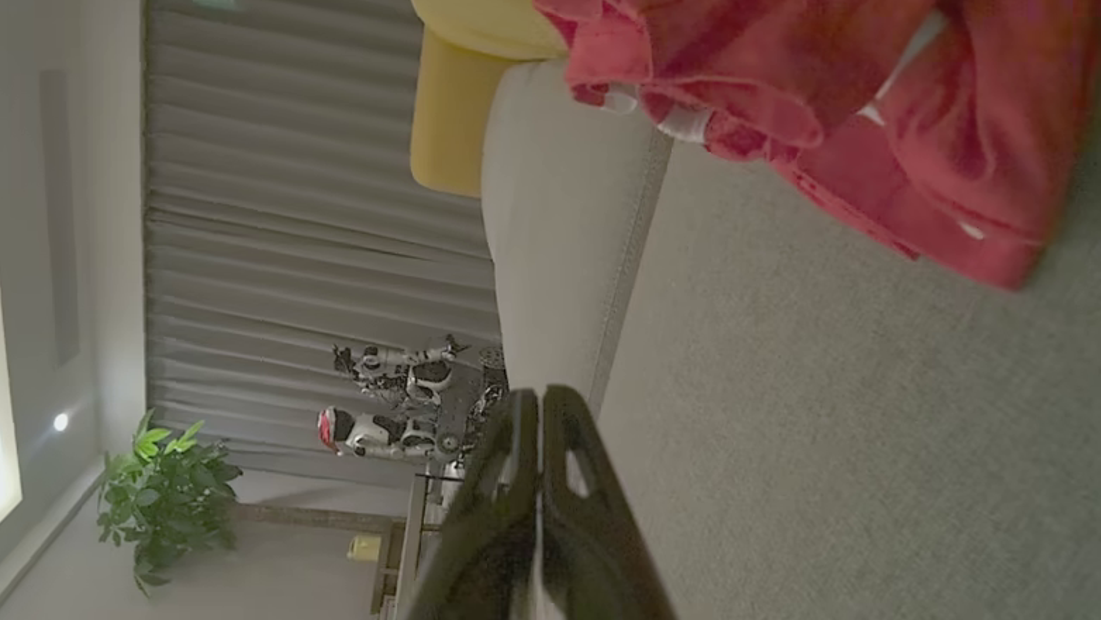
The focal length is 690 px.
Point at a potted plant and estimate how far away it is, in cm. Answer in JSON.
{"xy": [166, 498], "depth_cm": 349.5}
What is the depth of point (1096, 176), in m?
0.141
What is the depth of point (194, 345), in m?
4.075
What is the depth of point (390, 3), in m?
3.474
